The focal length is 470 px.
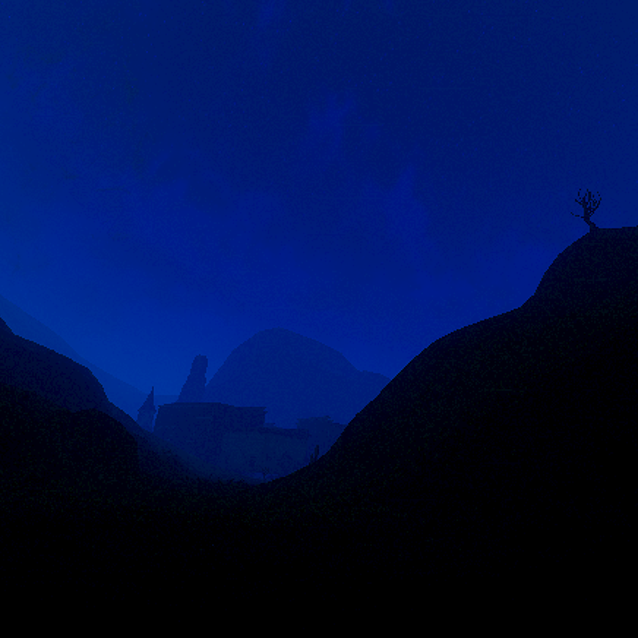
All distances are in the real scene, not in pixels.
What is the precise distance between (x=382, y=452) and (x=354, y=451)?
2.81 meters

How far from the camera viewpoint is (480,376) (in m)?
21.0

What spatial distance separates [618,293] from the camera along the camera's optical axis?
82.9 ft

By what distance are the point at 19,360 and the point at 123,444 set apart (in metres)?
22.9

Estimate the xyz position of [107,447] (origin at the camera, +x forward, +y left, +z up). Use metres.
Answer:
(25.59, 10.58, -6.46)

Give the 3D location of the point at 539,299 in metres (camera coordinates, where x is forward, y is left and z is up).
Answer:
(31.06, -15.38, 1.36)

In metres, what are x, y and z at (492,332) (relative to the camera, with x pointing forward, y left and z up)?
(26.11, -10.04, -0.82)

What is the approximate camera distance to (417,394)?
25.4m

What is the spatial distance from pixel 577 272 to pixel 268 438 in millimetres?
57289

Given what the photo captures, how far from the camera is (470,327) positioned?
30816mm

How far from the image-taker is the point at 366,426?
26.2 meters

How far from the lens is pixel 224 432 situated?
83315mm

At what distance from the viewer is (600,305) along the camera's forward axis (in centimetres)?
2234

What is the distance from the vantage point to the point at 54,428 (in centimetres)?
2388

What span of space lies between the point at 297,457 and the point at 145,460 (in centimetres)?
4712

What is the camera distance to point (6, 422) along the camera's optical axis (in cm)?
1887
